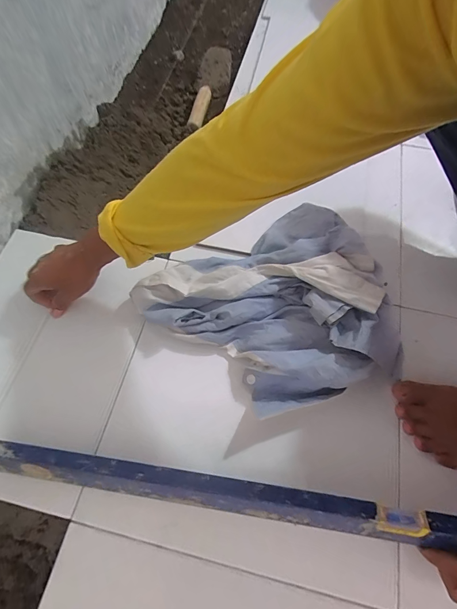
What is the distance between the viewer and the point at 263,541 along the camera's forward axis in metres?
0.401

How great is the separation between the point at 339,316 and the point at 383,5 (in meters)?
0.326

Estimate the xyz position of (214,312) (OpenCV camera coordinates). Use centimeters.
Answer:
(-2.0, 1.2, 49.5)

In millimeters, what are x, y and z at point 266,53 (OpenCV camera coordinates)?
(101, -663, 879)

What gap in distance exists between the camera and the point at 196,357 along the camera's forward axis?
20.02 inches

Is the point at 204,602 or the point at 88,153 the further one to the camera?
the point at 88,153

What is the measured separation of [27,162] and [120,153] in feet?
0.635

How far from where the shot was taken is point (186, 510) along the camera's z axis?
41.2cm

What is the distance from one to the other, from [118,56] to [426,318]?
2.983ft

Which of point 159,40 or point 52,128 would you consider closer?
point 52,128

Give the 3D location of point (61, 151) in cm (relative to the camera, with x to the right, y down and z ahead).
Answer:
(-34.3, -31.5, 68.1)

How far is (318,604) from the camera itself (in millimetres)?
377

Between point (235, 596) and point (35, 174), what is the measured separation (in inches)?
29.10

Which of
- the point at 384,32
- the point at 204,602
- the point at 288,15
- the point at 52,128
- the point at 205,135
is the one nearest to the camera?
the point at 384,32

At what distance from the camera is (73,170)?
0.665m

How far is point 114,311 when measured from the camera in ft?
1.777

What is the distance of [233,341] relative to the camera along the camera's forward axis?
19.98 inches

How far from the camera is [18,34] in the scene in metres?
0.548

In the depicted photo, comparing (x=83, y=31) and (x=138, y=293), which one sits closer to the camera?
(x=138, y=293)

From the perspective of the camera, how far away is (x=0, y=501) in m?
0.422

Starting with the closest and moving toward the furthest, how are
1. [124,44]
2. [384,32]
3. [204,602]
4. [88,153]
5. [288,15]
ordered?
[384,32]
[204,602]
[88,153]
[124,44]
[288,15]

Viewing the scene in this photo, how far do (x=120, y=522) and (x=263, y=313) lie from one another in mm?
331

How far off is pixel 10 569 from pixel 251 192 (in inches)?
21.19
